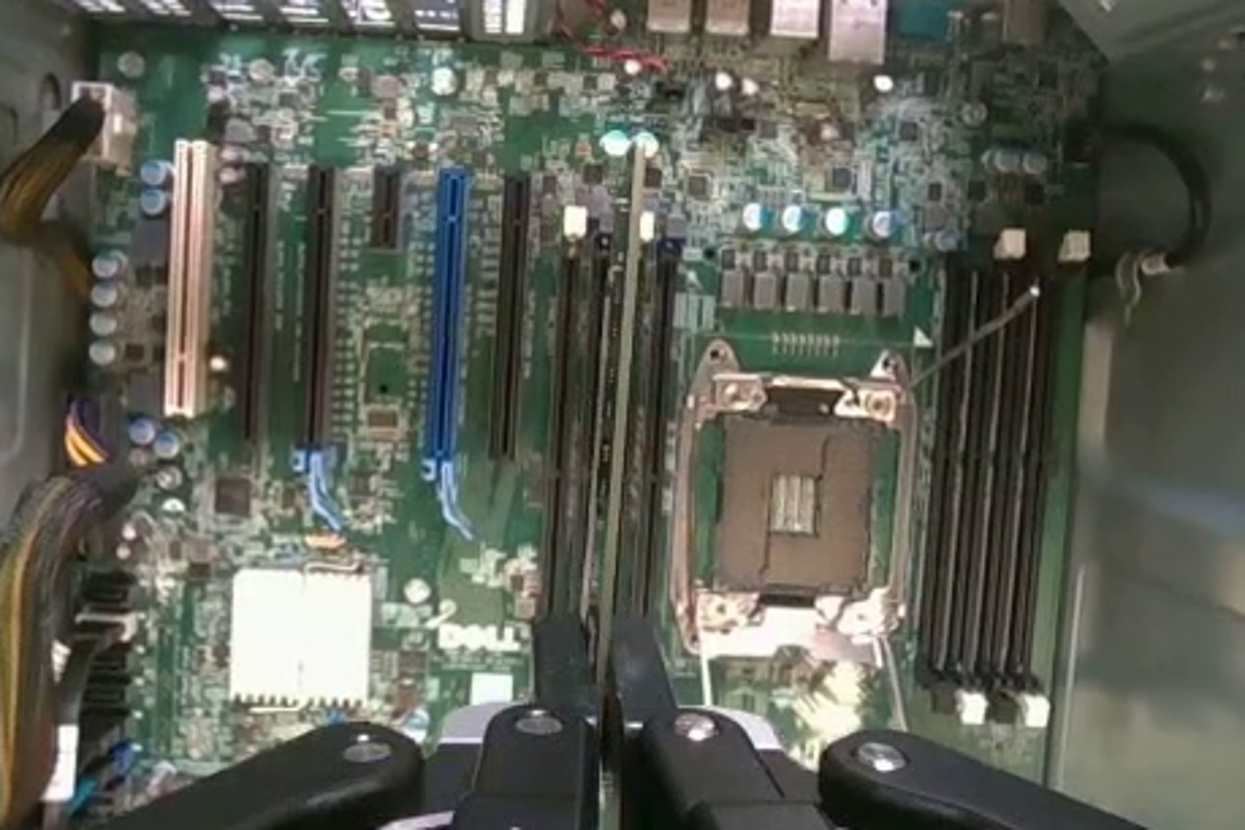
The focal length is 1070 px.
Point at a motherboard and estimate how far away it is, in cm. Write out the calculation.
Position in the image: (481, 337)
Endpoints: (93, 382), (1075, 382)
Span in pixels = 1075 - 93 = 982 px
Physical span ≈ 31.8 cm
Depth = focal length × physical span / span in pixels = 1070 × 31.8 / 982 = 34.6 cm
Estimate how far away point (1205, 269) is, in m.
0.292
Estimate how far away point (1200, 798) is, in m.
0.286
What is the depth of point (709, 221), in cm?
34.2
